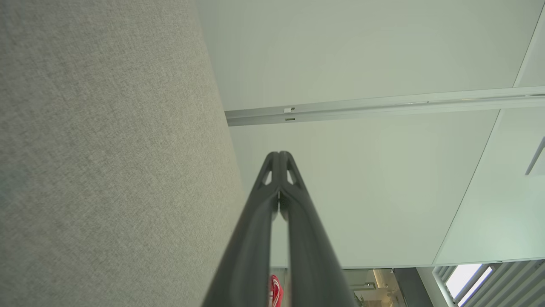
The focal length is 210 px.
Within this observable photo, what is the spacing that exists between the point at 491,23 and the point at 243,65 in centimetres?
67.3

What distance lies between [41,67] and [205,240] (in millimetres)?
248

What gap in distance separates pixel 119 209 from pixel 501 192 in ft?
3.983

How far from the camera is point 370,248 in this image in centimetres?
98.7

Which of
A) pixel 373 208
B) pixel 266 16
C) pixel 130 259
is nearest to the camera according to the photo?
pixel 130 259

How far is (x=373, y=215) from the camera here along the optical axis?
88.3 centimetres

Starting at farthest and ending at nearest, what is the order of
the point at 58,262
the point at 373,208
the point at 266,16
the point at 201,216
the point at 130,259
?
1. the point at 373,208
2. the point at 266,16
3. the point at 201,216
4. the point at 130,259
5. the point at 58,262

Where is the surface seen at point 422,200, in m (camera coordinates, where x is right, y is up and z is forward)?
(0.610, -0.202, 0.831)

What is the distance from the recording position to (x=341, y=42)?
549 millimetres

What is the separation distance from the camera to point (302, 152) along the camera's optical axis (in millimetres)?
767

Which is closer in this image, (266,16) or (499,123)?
(266,16)

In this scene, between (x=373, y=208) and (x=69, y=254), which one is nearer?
(x=69, y=254)

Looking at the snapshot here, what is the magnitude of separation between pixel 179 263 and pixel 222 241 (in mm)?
117

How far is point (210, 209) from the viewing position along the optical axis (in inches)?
11.99

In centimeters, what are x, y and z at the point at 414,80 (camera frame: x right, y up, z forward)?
(40.7, 19.9, 58.4)

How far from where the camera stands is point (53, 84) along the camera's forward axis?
11.6cm

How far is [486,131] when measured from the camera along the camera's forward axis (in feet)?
2.179

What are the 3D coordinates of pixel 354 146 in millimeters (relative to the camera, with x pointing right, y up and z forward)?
(289, 15, 729)

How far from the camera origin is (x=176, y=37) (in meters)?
0.246

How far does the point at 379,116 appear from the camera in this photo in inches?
26.07

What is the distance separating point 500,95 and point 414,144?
27.3 cm

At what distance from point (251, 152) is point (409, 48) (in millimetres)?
580

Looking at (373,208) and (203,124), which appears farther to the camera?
(373,208)
